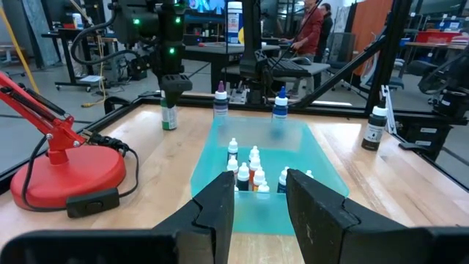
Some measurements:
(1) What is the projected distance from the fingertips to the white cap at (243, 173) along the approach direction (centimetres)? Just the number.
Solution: 21.9
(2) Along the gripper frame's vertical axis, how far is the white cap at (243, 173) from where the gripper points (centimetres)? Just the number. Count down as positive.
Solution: 12.1
